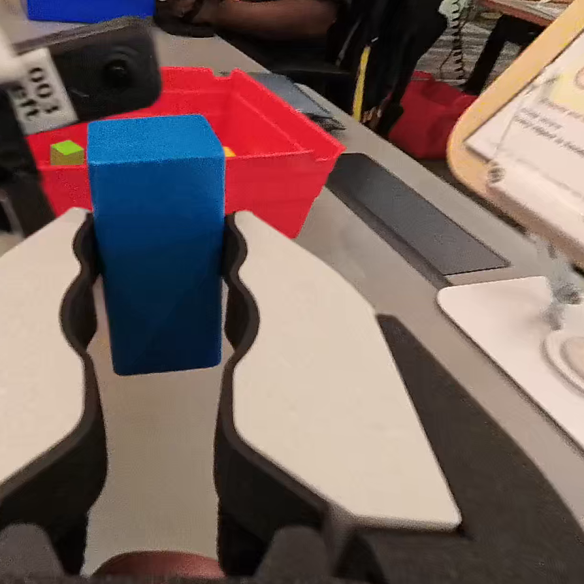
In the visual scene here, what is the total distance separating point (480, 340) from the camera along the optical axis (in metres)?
0.486

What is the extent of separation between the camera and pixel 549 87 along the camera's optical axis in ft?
1.422

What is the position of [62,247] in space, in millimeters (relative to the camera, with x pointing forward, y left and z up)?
(100, 48, 10)

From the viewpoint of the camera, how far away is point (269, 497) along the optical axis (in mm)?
72

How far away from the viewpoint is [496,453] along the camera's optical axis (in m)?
0.080

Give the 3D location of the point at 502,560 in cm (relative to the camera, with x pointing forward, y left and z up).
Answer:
(6.8, -2.1, -2.9)

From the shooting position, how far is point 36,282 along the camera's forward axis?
91mm

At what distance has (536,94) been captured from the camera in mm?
438

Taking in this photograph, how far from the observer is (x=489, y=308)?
0.527 meters

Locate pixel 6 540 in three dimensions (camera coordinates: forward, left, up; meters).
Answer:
(0.054, 0.032, -0.027)

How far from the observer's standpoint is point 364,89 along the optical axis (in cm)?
162.4

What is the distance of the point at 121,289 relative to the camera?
118 millimetres

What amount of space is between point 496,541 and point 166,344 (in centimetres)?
8.3
